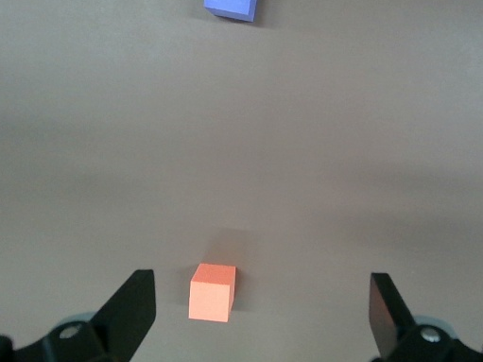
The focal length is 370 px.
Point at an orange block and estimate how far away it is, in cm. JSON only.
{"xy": [213, 282], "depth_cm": 55.5}
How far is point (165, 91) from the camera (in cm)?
55.3
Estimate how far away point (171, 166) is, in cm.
57.5
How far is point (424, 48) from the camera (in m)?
0.542
